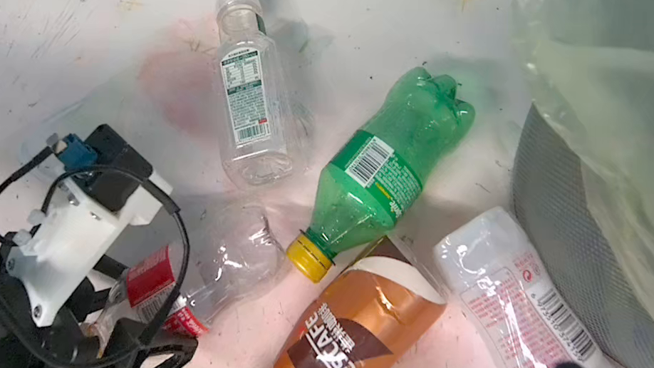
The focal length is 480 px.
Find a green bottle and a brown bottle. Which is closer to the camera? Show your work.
Green bottle: at (374, 178), depth ≈ 31.4 cm
Brown bottle: at (379, 306), depth ≈ 27.9 cm
Comparison: 27.9 < 31.4
Closer: brown bottle
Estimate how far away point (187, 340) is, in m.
0.306
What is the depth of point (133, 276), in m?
0.315
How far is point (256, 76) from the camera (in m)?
0.365
